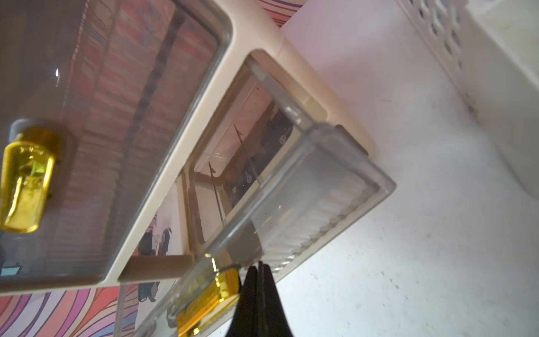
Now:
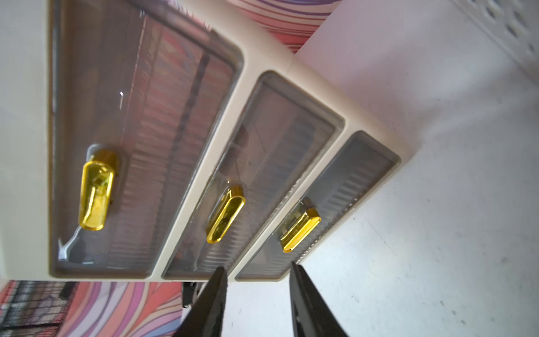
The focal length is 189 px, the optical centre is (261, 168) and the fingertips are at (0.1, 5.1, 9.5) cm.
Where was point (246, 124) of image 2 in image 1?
[228, 108]
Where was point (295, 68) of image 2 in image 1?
[285, 51]
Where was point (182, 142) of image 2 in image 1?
[144, 122]
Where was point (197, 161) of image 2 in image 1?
[168, 146]
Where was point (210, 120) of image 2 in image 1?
[186, 99]
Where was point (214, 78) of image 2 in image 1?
[192, 48]
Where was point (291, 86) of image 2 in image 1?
[279, 71]
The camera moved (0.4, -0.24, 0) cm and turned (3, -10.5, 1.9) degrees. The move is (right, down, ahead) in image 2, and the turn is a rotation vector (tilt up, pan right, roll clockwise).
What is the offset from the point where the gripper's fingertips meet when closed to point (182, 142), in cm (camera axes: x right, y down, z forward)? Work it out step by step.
Same point in image 1: (144, 122)
Lens distortion: small
Without the rotation = (144, 122) rotated by (-3, 10.5, -1.9) degrees = (187, 139)
Parallax in x = 187 - 182 = 5 px, too small to triangulate
Depth ≈ 10.7 cm
Right of the camera = (x - centre x) * depth / focal length = (182 - 261) * 10.7 / 189 = -4.5 cm
Down from the camera = (y - centre y) * depth / focal length = (142 - 168) * 10.7 / 189 = -1.5 cm
Offset = (right, down, depth) - fingertips = (-4.5, -1.5, 10.7) - (0.1, 5.1, 9.5) = (-4.6, -6.6, 1.2) cm
Between the fingers? no
